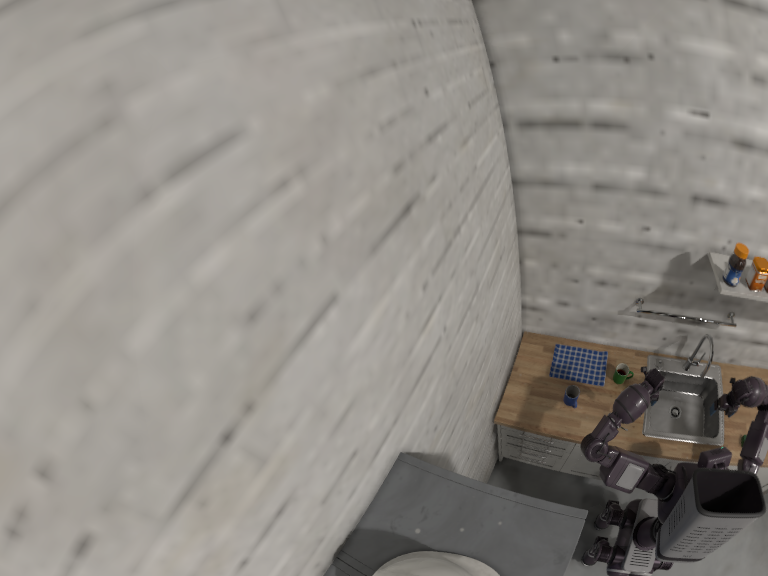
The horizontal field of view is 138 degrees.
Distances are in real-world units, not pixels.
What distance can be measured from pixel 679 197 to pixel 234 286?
1453 mm

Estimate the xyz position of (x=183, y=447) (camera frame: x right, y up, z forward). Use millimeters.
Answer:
(-217, -173, 269)

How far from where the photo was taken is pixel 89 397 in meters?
0.187

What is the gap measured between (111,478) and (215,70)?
428 mm

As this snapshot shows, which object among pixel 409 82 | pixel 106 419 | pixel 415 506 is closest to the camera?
pixel 106 419

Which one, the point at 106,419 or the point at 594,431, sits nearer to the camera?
the point at 106,419

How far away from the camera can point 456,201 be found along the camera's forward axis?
2.500 ft

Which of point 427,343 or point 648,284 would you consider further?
point 648,284

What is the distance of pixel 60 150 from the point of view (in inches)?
5.67

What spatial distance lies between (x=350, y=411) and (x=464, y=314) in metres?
0.505

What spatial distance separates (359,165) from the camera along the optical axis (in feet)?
1.487

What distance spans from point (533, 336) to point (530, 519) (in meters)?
1.467

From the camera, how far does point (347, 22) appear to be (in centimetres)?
37.3

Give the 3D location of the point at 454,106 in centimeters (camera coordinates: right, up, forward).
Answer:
(17.8, 45.7, 70.4)

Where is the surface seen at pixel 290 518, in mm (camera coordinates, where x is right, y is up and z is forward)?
(-152, -374, 410)

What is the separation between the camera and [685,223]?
2.868ft

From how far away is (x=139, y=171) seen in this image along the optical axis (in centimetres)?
21.1

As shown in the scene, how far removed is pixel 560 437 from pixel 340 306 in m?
1.447

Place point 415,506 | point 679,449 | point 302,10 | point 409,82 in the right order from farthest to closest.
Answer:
point 679,449, point 415,506, point 409,82, point 302,10

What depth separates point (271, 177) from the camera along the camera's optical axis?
0.333m

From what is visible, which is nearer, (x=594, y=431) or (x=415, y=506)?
(x=415, y=506)

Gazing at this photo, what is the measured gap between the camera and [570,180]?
42.78 inches

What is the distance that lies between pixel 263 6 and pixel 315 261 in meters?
0.344
